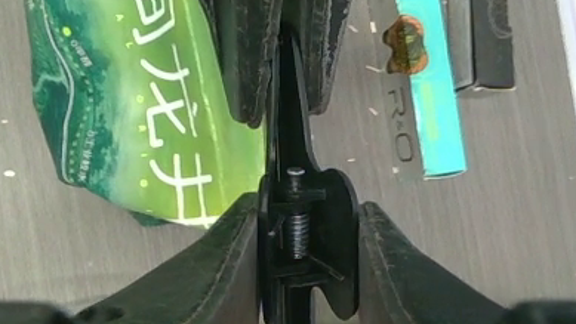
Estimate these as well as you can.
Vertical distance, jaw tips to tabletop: 29.9 centimeters
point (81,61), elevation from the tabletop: 12.1 centimeters
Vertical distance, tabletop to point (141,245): 0.0 centimeters
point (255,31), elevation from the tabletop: 31.9 centimeters
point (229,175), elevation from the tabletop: 18.8 centimeters
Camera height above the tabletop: 43.9 centimeters
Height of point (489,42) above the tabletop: 4.8 centimeters
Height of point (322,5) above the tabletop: 32.4 centimeters
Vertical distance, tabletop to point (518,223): 0.0 centimeters
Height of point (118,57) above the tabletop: 13.8 centimeters
